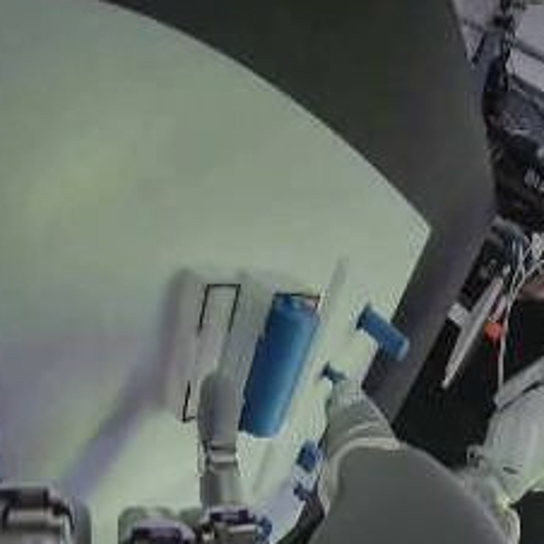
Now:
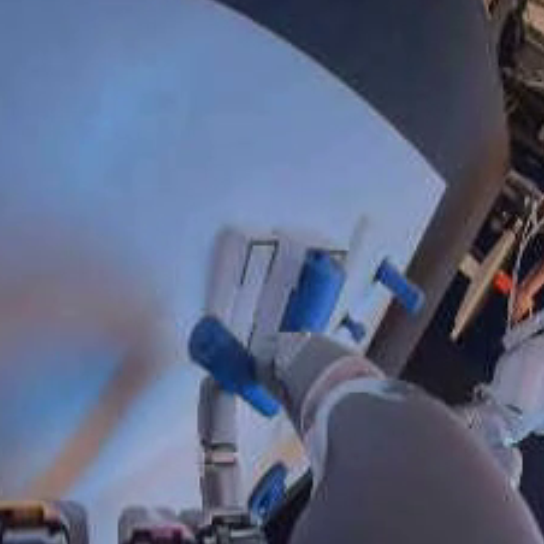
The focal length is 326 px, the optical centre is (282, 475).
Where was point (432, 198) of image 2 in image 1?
[417, 243]
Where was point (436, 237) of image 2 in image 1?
[423, 282]
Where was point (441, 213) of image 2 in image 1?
[427, 258]
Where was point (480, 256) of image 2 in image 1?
[468, 304]
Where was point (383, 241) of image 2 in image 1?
[365, 287]
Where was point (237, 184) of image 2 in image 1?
[194, 222]
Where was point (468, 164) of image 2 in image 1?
[453, 208]
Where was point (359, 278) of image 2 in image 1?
[340, 326]
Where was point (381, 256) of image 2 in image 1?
[363, 302]
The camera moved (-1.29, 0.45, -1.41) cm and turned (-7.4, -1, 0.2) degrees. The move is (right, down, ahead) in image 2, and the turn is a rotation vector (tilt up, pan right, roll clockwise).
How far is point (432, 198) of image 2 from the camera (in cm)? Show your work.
In image 1: (417, 243)
Lens distortion: too large to triangulate
Depth by eye ≈ 25.5 cm
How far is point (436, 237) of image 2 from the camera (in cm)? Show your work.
In image 1: (423, 282)
Lens distortion: too large to triangulate
Depth by eye ≈ 33.8 cm
